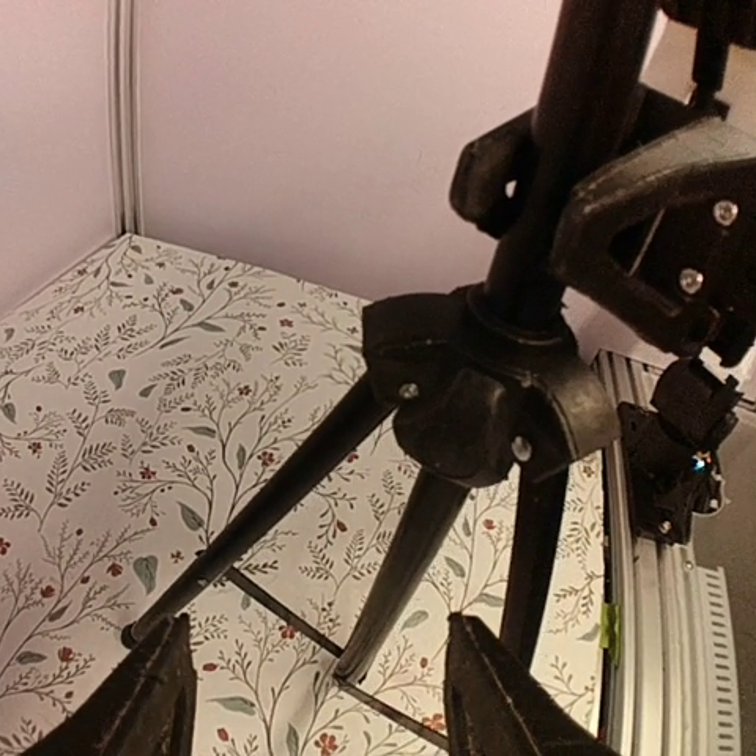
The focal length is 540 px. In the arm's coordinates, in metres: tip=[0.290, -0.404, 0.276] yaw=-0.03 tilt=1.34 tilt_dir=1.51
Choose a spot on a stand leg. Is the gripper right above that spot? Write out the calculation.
Stand leg: pixel (437, 500)
Spot straight below the gripper: below the image
Error right in the image ~ 0.043 m
Error up in the image ~ 0.064 m
Image right, in the arm's axes = (cos(yaw), sin(yaw)) = (cos(-0.03), sin(-0.03)) = (1.000, -0.030)
Image up, in the arm's axes = (-sin(yaw), cos(yaw)) = (0.030, 1.000)
Move = error right * image right + error up * image up = 0.043 * (1.000, -0.030) + 0.064 * (0.030, 1.000) = (0.045, 0.063) m
New position = tip + move = (0.290, -0.404) + (0.045, 0.063) = (0.335, -0.341) m
Length of the move = sqrt(0.045**2 + 0.063**2) = 0.077 m
Lined up (within 0.02 m)? 0.077 >= 0.02, so no
